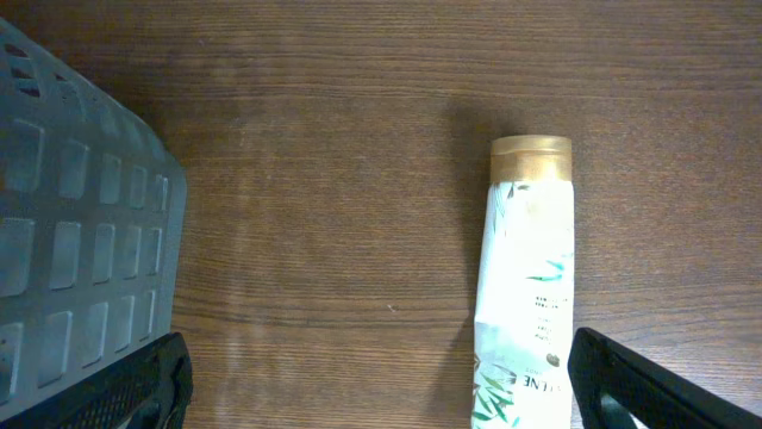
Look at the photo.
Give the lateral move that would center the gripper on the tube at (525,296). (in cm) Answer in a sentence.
The left/right gap between the gripper fingers and the tube at (525,296) measures 8.9 cm right.
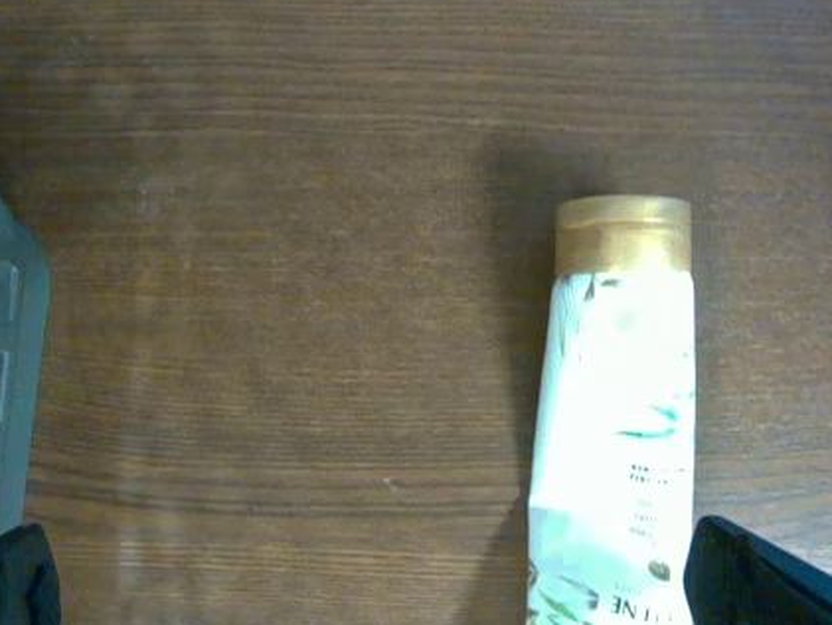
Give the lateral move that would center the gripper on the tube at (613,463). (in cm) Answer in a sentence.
The left/right gap between the gripper fingers and the tube at (613,463) measures 8.9 cm right.
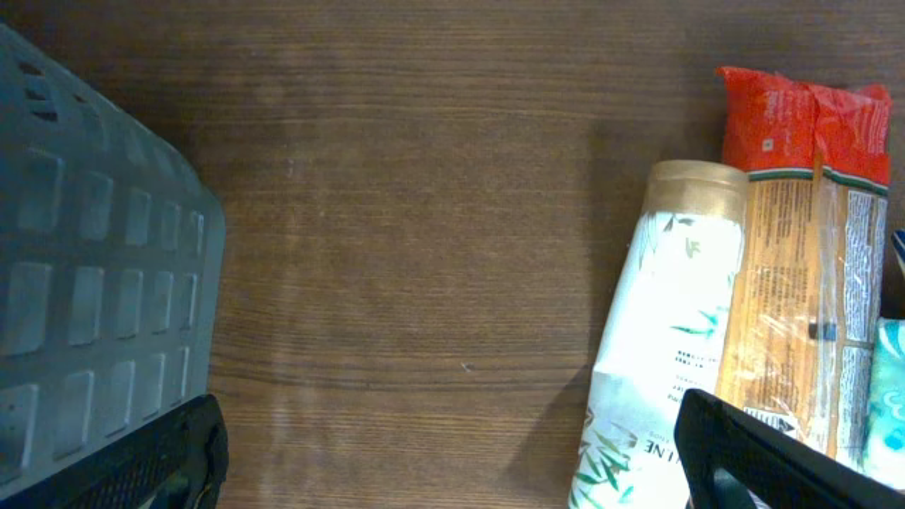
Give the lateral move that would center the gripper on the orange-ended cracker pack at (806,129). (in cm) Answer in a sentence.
The left/right gap between the gripper fingers and the orange-ended cracker pack at (806,129) measures 18.0 cm right.
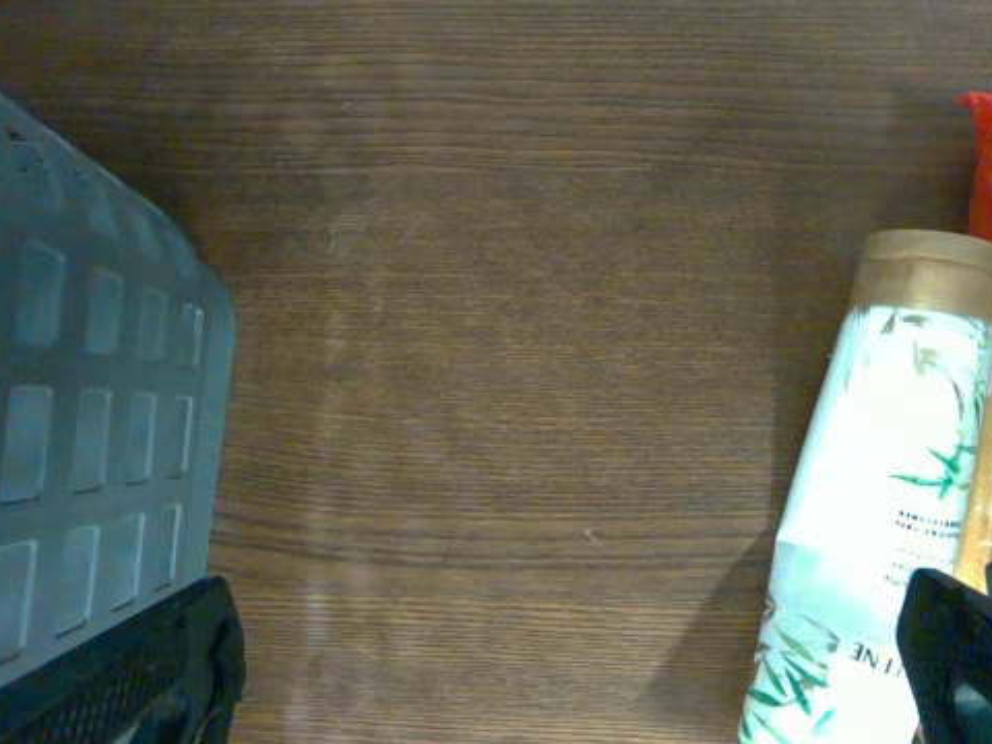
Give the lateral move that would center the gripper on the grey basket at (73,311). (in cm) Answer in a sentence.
The left/right gap between the gripper fingers and the grey basket at (73,311) measures 12.7 cm left.
